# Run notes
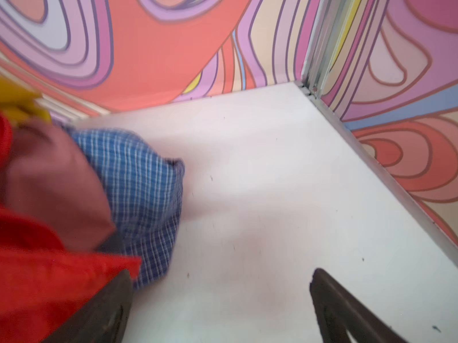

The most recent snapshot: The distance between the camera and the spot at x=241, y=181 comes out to 9.9 in.
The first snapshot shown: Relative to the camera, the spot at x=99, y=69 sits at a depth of 12.8 in.
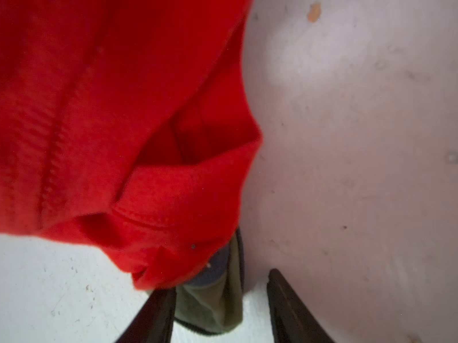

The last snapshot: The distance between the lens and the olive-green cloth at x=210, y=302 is 3.4 in.
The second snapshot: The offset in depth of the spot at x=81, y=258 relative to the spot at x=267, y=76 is 2.0 in.
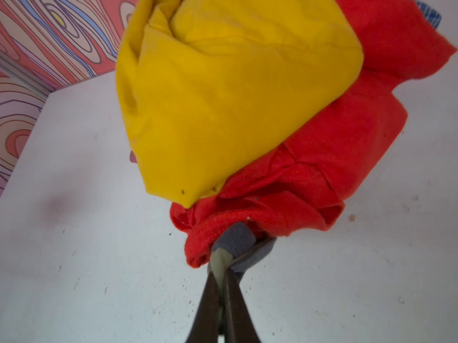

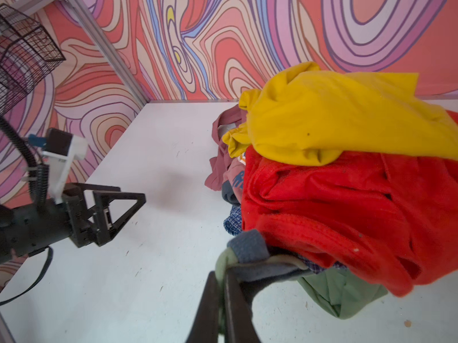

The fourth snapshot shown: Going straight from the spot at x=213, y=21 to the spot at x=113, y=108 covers 19.3 in.
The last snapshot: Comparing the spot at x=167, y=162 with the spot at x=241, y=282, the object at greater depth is the spot at x=167, y=162.
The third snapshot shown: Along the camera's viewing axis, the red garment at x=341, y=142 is 4.6 in out.
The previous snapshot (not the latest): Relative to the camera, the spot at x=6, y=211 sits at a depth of 17.8 in.
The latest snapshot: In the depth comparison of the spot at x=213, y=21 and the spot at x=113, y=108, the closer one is the spot at x=213, y=21.
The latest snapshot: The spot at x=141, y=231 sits 17.0 in from the camera.
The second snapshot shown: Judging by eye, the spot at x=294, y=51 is 3.5 in from the camera.
